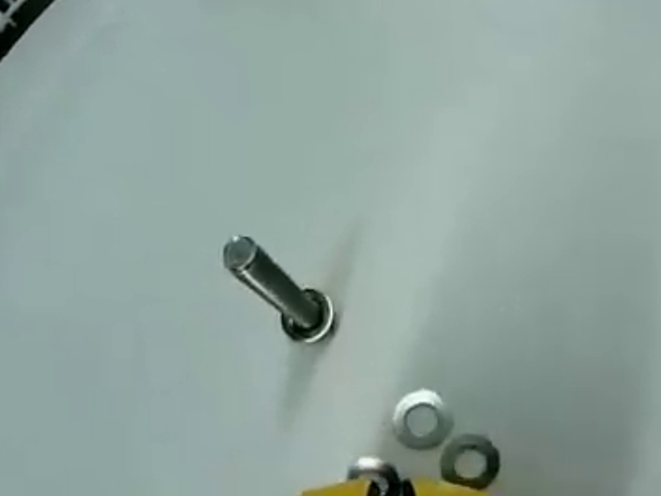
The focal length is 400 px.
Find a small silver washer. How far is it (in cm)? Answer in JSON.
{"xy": [423, 401], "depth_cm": 13.3}
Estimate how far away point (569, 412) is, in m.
0.124
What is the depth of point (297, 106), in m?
0.182
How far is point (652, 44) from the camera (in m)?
0.173
